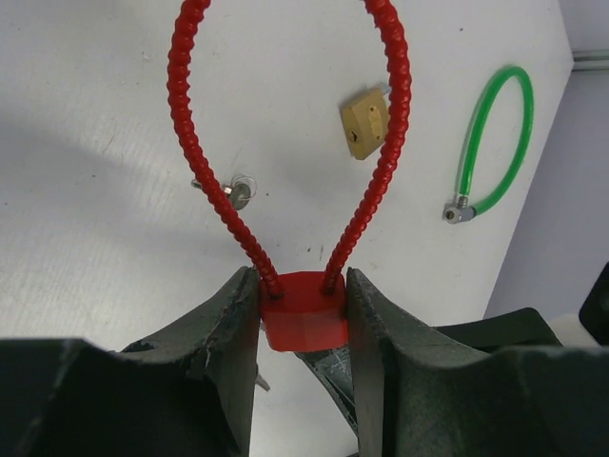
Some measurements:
(1) How far away does the brass padlock at column 366, row 124 sit from the point where this was shot? Give it in inches. Number only.
Solution: 12.0
(2) For the log: distance between the brass padlock at column 366, row 124 and pixel column 390, row 391? Give it in inches. Number only.
Solution: 10.6
(3) How far apart are pixel column 338, row 299 and pixel column 540, row 50 in real space, point to point? Give it in inches. Number only.
Solution: 24.3
(4) what's the real distance pixel column 375, row 385 to pixel column 34, row 303
Give it in inches. Number only.
Solution: 7.5
(5) In this picture, how far from the camera is pixel column 338, row 299? Give it in inches. Number only.
Solution: 5.3
(6) Does pixel column 390, row 391 lie beyond 6.2 inches of the camera? Yes or no?
Solution: No
(7) What's the camera depth reading for pixel column 193, row 192? Give it in inches. Number only.
Solution: 9.2
(8) Estimate how far from the lens pixel column 324, row 252 is. Give it in inches. Number only.
Solution: 13.2
